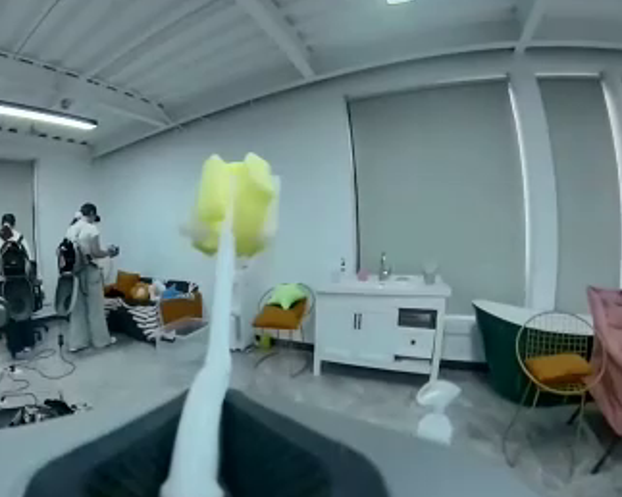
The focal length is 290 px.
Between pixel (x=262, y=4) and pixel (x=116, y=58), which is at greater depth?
pixel (x=116, y=58)

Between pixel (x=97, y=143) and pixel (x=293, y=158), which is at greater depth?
pixel (x=97, y=143)

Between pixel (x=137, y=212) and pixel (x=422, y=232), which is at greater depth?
pixel (x=137, y=212)

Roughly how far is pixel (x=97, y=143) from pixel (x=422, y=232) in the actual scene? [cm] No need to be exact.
473

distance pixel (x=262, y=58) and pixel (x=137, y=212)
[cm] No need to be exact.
270

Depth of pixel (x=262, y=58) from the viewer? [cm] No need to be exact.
247

